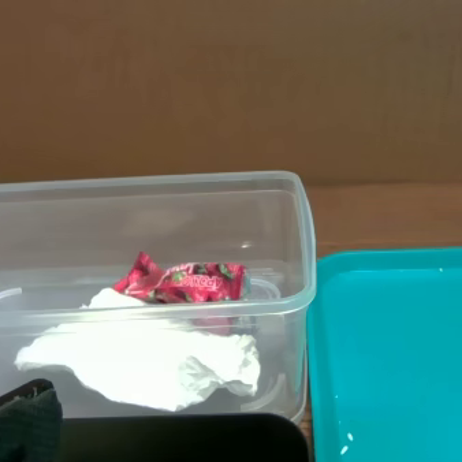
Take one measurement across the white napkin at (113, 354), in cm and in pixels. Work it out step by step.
Actual size ≈ 14.4 cm
Opposite edges: (34, 340), (257, 381)
Size in pixels = √((257 - 34)² + (381 - 340)²) = 227 px
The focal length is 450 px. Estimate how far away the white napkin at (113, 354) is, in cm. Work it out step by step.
Distance = focal length · actual size / size in pixels = 450 · 14.4 / 227 = 28.5 cm
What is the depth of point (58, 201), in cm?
38.5
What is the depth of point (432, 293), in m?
0.393
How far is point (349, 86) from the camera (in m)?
0.547
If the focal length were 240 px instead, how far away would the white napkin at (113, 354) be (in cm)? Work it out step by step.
Distance = focal length · actual size / size in pixels = 240 · 14.4 / 227 = 15.2 cm
